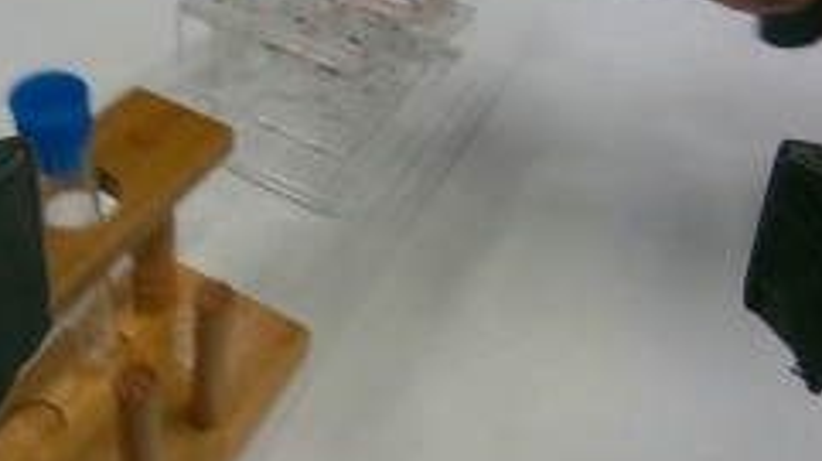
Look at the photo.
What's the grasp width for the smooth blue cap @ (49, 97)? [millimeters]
~15 mm

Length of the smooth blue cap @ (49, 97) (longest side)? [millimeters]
~22 mm

